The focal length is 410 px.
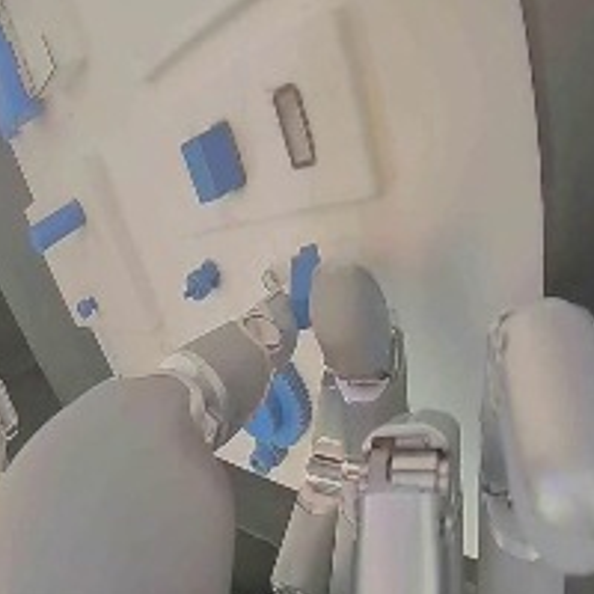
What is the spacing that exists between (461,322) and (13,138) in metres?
0.359

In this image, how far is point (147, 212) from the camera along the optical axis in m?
0.219

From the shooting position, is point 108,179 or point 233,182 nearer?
point 233,182

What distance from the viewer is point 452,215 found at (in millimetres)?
132

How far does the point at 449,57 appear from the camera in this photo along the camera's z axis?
112 mm

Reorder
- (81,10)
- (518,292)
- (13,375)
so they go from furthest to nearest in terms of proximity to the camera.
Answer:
(13,375)
(81,10)
(518,292)

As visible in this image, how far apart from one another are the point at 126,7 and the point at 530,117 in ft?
0.540

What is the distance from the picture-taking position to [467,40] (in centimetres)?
10.7

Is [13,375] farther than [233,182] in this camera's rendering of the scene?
Yes

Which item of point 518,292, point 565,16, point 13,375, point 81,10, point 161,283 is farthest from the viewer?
point 13,375

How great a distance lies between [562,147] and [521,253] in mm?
31

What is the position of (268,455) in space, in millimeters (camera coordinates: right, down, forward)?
(-15, 71, 219)

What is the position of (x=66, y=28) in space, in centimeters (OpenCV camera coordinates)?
(-11.9, -12.1, 18.3)

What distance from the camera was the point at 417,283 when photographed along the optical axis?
0.489ft

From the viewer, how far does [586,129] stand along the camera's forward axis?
0.324ft

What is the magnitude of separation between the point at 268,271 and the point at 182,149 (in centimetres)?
5.5

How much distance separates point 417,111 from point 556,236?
0.176ft

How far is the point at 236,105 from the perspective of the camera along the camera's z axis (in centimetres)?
15.2

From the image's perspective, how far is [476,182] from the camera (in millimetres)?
123

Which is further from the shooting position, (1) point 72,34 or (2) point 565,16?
(1) point 72,34

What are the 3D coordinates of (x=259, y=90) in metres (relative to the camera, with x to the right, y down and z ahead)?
(-0.013, -0.061, 0.143)

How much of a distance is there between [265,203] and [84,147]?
147 millimetres

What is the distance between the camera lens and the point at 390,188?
0.458 feet
